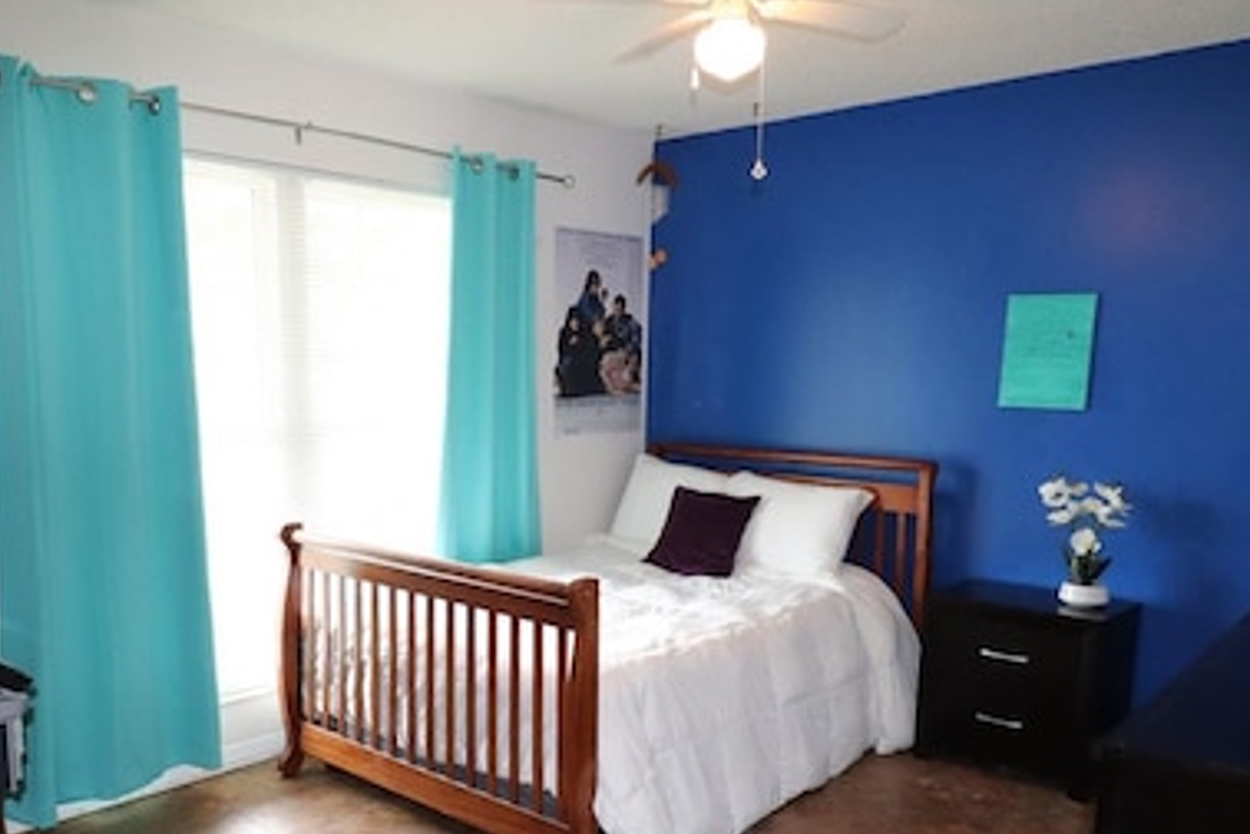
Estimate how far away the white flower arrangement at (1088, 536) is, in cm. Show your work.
Opposite edges: (1084, 480), (1084, 585)
Actual size ≈ 34.1 cm
Size in the image = 585 - 480 = 105 px
Focal length ≈ 1070 px
Distance from the camera = focal length × actual size / size in the image = 1070 × 34.1 / 105 = 347.5 cm
